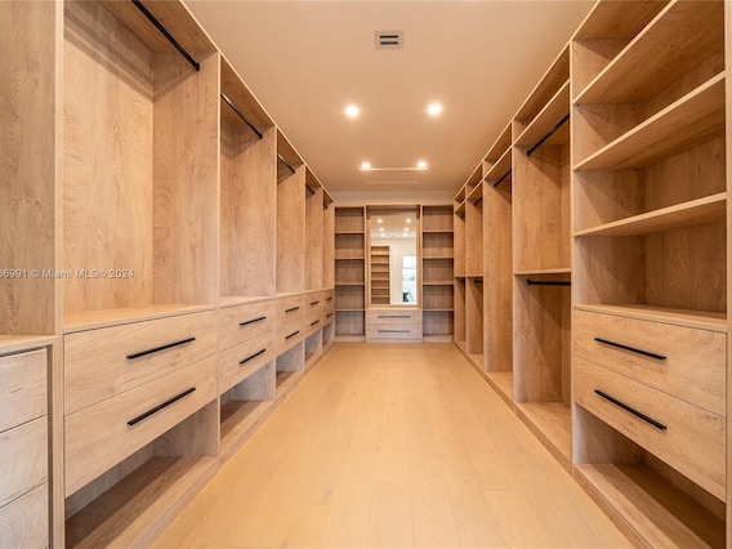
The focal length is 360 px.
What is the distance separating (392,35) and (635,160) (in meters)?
1.62

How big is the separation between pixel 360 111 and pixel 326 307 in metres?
2.54

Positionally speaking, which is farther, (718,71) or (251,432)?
(251,432)

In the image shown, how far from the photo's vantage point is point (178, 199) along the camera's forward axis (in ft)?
6.22

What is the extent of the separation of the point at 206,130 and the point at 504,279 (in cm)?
271

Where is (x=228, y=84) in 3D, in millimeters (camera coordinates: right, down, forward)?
(-815, -1136, 2200)

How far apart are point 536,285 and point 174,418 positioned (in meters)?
2.43

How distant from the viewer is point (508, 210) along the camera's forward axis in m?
3.43

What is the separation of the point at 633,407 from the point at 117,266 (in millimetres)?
2240

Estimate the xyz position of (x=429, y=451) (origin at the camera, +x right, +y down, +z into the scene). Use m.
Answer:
(0.36, 0.99, 1.99)

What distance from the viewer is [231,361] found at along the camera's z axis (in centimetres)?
202

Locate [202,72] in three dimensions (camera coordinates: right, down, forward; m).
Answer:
(-0.84, -1.04, 1.90)

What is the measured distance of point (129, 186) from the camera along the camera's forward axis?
69.5 inches

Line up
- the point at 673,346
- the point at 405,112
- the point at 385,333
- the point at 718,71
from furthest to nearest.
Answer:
the point at 385,333 > the point at 405,112 > the point at 718,71 > the point at 673,346

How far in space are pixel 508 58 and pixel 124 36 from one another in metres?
2.30

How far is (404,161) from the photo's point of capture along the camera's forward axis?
4.69 metres

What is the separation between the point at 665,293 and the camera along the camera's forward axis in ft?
5.33

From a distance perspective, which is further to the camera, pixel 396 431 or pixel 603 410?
pixel 396 431

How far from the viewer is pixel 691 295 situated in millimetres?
1483

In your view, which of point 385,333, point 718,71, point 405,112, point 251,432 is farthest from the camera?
point 385,333

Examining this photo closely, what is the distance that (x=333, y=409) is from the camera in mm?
2707

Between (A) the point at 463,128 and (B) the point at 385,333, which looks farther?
(B) the point at 385,333

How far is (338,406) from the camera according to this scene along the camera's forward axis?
2.76 metres
